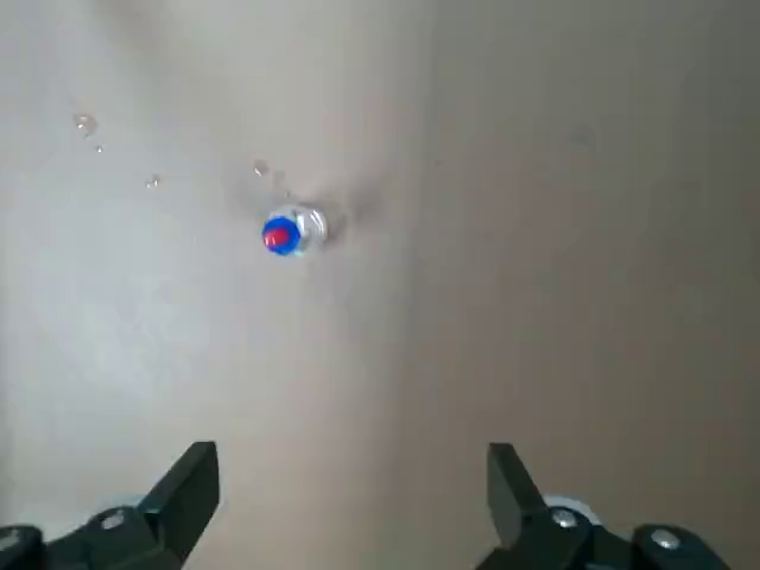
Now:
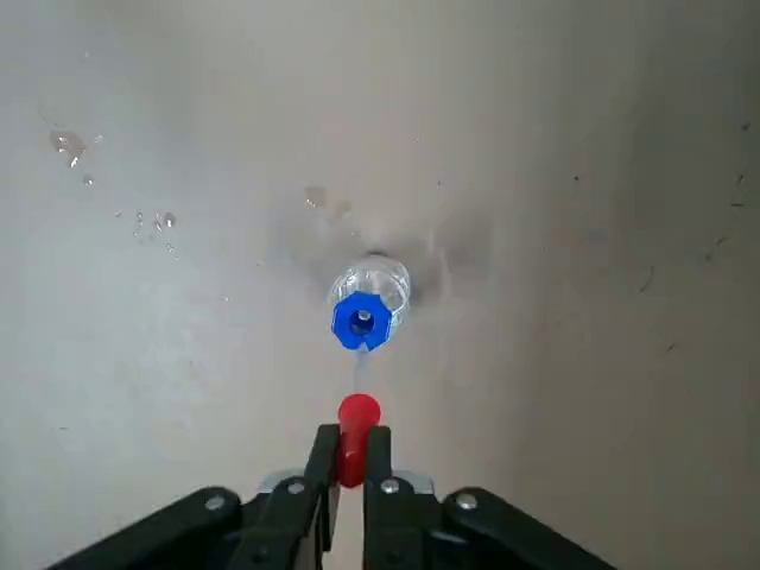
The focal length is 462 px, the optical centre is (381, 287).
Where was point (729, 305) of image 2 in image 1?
[540, 247]
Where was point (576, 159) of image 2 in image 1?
[436, 145]
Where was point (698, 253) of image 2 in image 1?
[518, 211]
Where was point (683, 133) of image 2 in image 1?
[504, 130]
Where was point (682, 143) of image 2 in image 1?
[504, 136]
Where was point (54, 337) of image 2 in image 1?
[66, 263]
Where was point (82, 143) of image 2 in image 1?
[96, 122]
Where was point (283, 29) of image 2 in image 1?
[242, 50]
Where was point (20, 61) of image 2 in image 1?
[57, 63]
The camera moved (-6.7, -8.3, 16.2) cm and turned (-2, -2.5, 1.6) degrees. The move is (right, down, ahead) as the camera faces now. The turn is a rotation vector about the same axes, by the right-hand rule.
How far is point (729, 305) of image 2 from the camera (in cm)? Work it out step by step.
Match in image 1: (540, 247)
Lens distortion: small
Without the rotation = (540, 247) rotated by (2, 2.5, -1.6) degrees = (562, 225)
Disparity in x = 562 - 729 = -167 px
Pixels from centre = 562 - 381 = 181 px
Depth = (focal length * move right - pixels from centre * move ahead) / disparity = (462 * (-6.7) - 181 * 16.2) / (-167) = (-3095.4 - 2932.2) / (-167) = -6027.6 / (-167) = 36.1 cm
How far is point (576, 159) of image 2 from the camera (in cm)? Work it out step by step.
Match in image 1: (436, 145)
Lens distortion: small
Without the rotation = (436, 145) rotated by (2, 2.5, -1.6) degrees = (453, 124)
Disparity in x = 453 - 576 = -123 px
Pixels from centre = 453 - 381 = 72 px
Depth = (focal length * move right - pixels from centre * move ahead) / disparity = (462 * (-6.7) - 72 * 16.2) / (-123) = (-3095.4 - 1166.4) / (-123) = -4261.8 / (-123) = 34.6 cm
